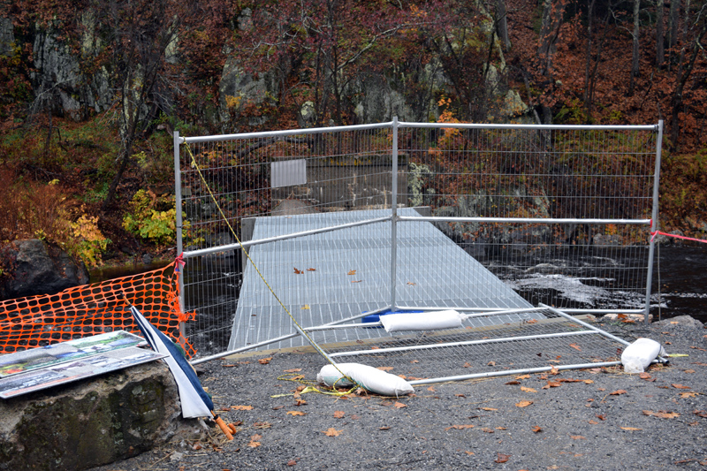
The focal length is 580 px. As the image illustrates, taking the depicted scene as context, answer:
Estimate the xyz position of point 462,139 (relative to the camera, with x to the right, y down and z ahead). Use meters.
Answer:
(1.33, -1.17, 7.06)

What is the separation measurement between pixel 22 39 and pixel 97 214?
9020 mm

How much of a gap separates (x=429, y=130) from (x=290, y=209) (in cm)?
198

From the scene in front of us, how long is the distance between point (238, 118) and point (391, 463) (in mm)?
16585

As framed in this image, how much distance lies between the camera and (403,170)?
7195mm

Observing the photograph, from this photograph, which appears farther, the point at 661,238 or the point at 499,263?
the point at 661,238

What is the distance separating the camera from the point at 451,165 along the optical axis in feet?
23.0

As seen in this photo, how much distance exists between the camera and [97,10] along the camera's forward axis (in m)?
19.0

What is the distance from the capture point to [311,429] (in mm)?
4211

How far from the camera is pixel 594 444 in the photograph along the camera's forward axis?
156 inches

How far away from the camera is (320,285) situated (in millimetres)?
7059

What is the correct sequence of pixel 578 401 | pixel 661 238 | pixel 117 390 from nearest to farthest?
1. pixel 117 390
2. pixel 578 401
3. pixel 661 238

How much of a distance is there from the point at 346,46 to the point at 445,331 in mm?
13259

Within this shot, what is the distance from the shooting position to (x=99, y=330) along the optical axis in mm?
8320

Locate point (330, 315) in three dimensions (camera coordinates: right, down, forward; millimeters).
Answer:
(-273, 974, 7020)

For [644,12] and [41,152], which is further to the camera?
[644,12]

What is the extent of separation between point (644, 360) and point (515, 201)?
236 cm

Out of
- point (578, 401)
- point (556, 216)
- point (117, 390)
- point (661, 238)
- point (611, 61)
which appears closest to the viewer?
point (117, 390)

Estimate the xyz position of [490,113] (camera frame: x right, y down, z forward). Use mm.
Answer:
(4474, -3996, 19000)

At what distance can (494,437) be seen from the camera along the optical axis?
4.06 meters

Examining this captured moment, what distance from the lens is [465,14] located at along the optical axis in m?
19.3

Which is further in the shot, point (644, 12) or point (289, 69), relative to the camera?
point (644, 12)

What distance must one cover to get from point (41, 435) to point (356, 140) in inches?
172
